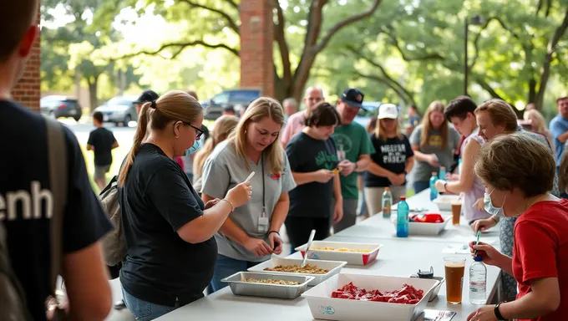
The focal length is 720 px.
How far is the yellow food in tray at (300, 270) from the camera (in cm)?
327.5
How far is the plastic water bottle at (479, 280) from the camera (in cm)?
287.9
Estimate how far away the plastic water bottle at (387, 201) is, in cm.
554.3
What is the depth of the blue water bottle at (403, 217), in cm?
460.2
